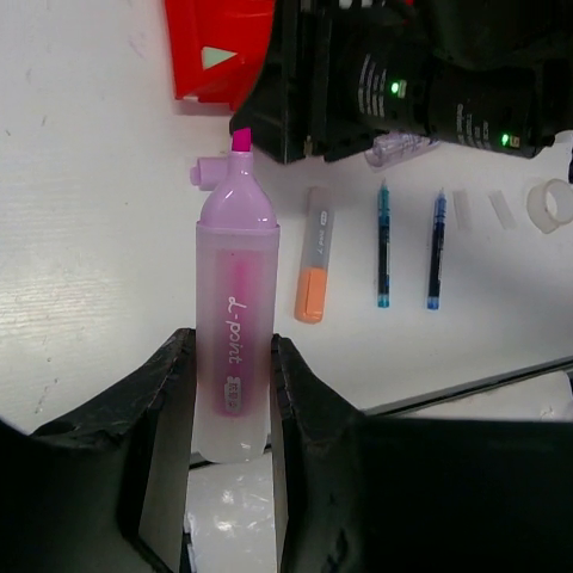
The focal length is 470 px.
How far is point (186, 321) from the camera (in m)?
0.375
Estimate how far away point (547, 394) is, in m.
0.471
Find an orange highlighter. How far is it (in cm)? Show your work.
Position in the image: (313, 279)
Endpoints: (308, 322), (323, 187)
Size in pixels = √((323 − 308)² + (322 − 187)²) = 136 px
Real size ≈ 12.2 cm
Depth = focal length × real size ÷ size in pixels = 470 × 12.2 ÷ 136 = 42.2 cm
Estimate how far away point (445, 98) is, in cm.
22.2
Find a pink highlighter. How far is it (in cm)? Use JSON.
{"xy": [238, 229], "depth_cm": 12.7}
